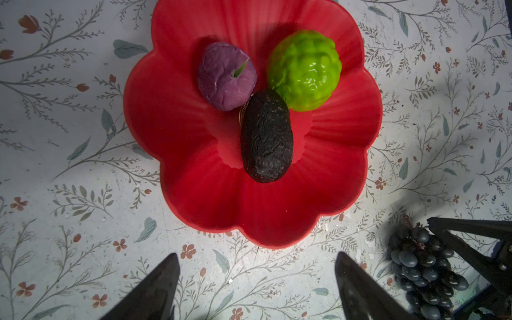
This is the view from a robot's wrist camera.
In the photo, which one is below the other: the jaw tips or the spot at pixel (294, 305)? the spot at pixel (294, 305)
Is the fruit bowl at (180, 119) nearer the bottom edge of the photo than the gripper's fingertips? no
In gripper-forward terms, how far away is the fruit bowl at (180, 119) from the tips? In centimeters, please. 12.0 cm
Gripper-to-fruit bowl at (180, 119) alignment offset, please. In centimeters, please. 7.5 cm to the left, 4.0 cm up
